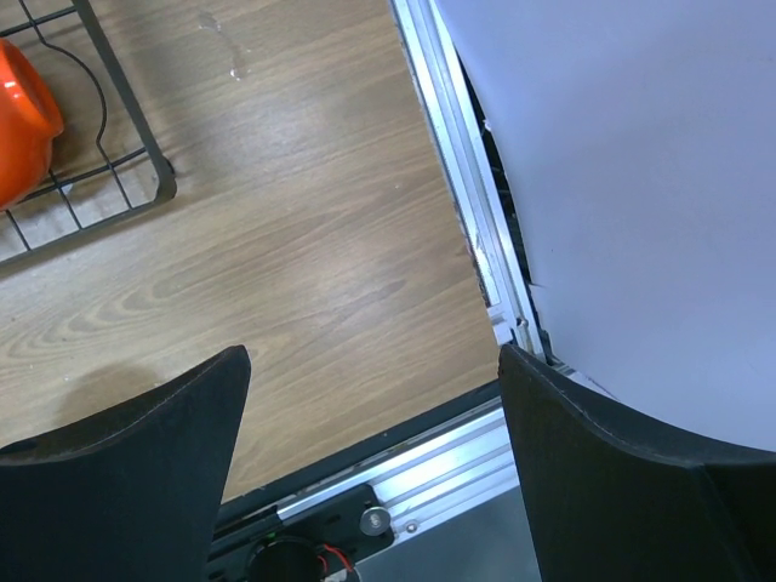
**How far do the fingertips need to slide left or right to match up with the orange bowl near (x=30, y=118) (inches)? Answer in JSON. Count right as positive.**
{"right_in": -7.4}

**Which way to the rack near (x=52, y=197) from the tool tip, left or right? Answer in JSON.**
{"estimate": "left"}

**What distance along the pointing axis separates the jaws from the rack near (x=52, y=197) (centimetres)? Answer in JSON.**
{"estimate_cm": 18.9}

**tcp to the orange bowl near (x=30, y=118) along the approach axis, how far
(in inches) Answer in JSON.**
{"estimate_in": 6.2}

